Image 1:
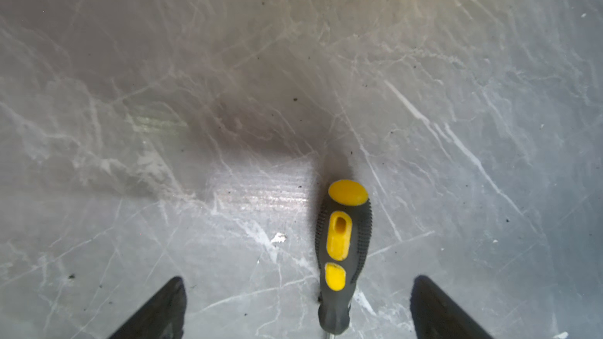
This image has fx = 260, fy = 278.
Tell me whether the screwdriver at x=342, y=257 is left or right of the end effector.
right

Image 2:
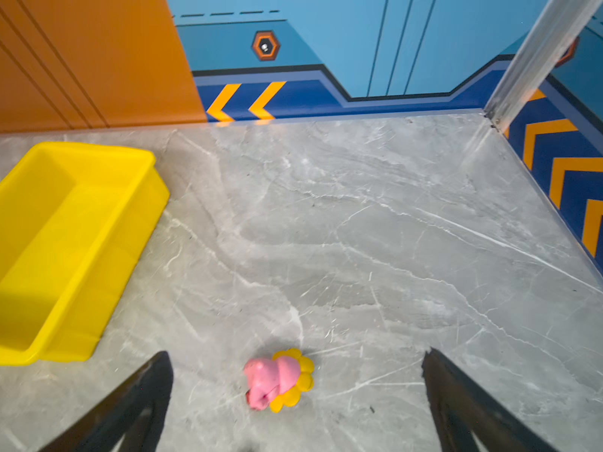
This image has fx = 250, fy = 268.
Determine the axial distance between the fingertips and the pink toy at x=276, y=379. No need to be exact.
3 inches

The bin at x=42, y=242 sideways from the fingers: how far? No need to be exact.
left 14 inches

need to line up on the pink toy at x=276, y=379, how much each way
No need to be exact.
left 1 inch, down 6 inches

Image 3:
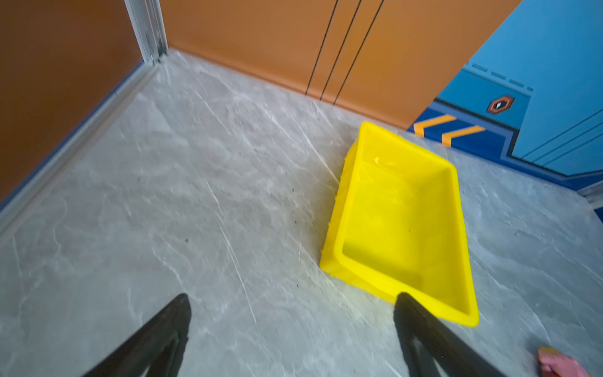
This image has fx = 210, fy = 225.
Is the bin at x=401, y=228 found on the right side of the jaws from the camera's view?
yes

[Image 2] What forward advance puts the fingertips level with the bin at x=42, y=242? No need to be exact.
10 inches

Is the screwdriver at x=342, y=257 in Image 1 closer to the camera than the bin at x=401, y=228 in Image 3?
yes

